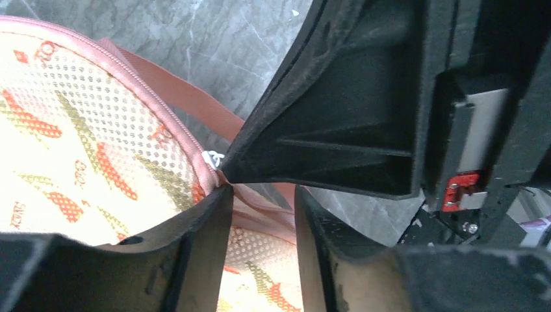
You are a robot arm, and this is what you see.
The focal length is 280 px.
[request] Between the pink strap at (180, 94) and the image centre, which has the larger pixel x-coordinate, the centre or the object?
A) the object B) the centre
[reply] B
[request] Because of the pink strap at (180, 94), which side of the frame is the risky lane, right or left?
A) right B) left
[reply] B
